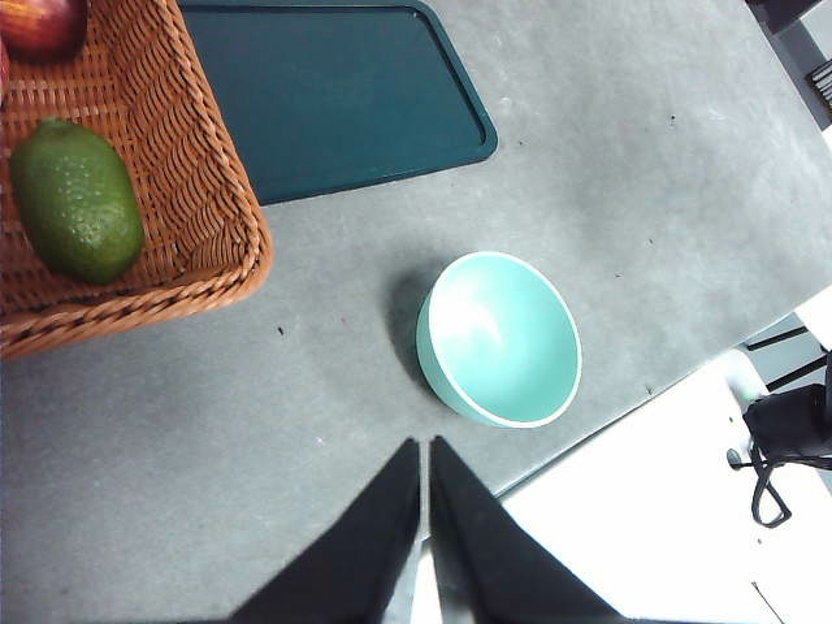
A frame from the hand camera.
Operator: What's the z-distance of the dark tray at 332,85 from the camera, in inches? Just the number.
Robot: 18.1
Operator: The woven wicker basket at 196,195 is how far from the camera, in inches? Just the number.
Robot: 13.2
